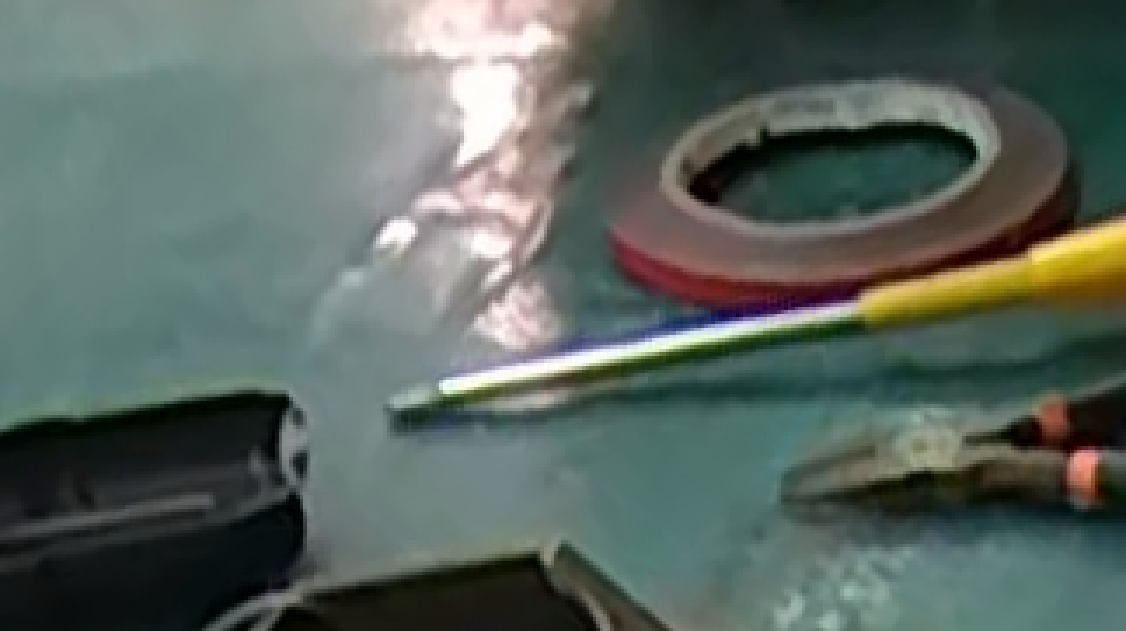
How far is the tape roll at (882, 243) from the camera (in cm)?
61.9
